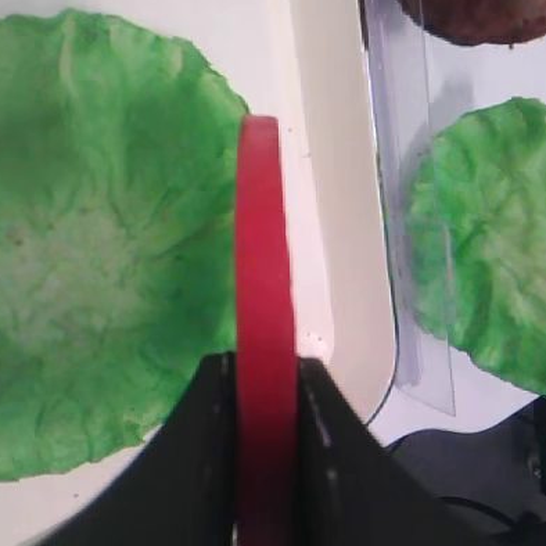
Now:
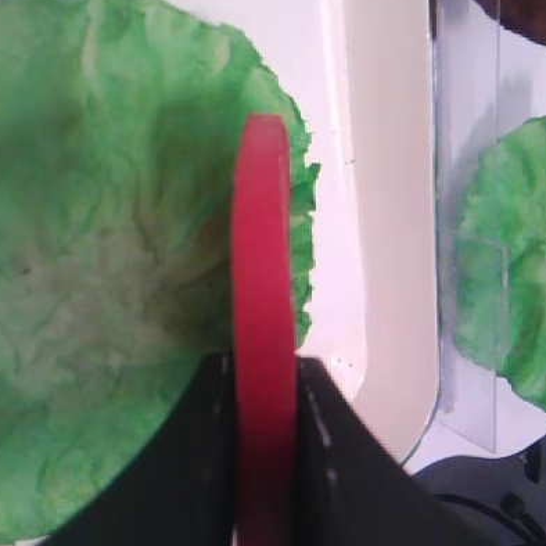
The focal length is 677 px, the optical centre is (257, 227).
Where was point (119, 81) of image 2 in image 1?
[91, 85]
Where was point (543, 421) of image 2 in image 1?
[511, 398]
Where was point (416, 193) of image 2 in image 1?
[363, 180]
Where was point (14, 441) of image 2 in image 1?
[15, 389]
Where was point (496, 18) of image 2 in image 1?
[421, 25]
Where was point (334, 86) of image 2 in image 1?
[286, 90]
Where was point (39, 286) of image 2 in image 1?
[31, 256]
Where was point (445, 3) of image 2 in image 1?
[383, 15]
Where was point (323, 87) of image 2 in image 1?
[276, 91]
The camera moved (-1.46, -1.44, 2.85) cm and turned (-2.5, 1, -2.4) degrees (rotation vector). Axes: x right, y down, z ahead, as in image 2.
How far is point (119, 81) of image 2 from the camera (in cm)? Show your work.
Same point in image 1: (91, 85)
Lens distortion: small
Corrected for the turn = (91, 85) rotated by (2.5, -1, 2.4) degrees = (83, 46)
Parallax in x = 83 − 119 = -36 px
Pixels from centre = 83 − 257 = -174 px
Depth = (focal length × move right − pixels from centre × move ahead) / parallax = (677 × (-1.46) − (-174) × 2.85) / (-36) = (-988.42 − (-495.9)) / (-36) = -492.52 / (-36) = 13.7 cm
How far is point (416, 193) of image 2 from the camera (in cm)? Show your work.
Same point in image 1: (363, 180)
Lens distortion: small
Corrected for the turn = (363, 180) rotated by (2.5, -1, 2.4) degrees = (354, 155)
Parallax in x = 354 − 416 = -62 px
Pixels from centre = 354 − 257 = 97 px
Depth = (focal length × move right − pixels from centre × move ahead) / parallax = (677 × (-1.46) − 97 × 2.85) / (-62) = (-988.42 − 276.45) / (-62) = -1264.87 / (-62) = 20.4 cm
